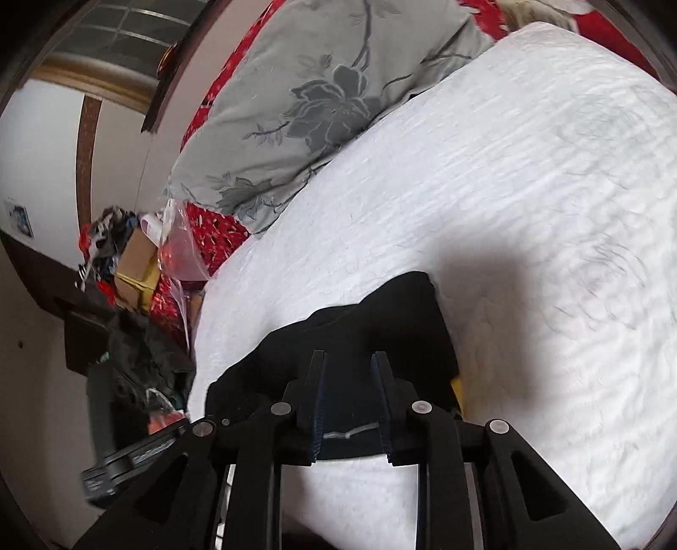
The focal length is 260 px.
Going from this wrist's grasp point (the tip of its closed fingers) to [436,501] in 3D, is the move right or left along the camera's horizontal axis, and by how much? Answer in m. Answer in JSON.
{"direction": "right", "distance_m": 0.019}

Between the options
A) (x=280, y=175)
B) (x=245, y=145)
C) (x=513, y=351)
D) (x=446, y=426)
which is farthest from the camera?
(x=280, y=175)

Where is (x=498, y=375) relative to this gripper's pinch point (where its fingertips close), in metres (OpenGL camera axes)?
(0.098, -0.018, -0.014)

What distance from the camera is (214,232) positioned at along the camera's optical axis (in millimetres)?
714

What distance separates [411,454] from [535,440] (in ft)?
0.372

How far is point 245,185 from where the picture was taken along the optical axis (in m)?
0.471

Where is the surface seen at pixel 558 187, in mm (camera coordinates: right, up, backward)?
(161, 79, -137)

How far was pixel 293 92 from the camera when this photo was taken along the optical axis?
0.310 m

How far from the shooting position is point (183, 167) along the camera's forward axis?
409 millimetres

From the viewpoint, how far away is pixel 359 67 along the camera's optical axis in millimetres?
277

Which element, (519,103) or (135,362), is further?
(135,362)

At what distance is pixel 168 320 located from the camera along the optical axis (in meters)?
0.955

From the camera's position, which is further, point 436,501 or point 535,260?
point 535,260

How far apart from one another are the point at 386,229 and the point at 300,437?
0.227 m

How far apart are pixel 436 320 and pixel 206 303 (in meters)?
0.812

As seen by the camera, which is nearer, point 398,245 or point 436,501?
point 436,501

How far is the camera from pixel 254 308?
450mm

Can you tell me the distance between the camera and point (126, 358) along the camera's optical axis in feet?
2.199

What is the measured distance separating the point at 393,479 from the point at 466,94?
0.423m

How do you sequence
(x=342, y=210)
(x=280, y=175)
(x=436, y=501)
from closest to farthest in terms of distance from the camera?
(x=436, y=501), (x=342, y=210), (x=280, y=175)

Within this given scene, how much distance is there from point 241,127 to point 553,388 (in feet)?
1.677

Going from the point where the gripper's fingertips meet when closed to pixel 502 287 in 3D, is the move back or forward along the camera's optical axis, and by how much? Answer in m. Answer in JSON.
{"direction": "forward", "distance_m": 0.028}

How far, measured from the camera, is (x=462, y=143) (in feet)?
0.727

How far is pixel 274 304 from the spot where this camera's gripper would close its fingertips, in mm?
282

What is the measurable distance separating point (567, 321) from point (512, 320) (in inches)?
1.57

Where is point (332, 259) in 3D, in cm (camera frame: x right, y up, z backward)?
(-1.6, 3.8, -31.2)

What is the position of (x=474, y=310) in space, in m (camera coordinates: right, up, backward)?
(0.091, -0.014, -0.169)
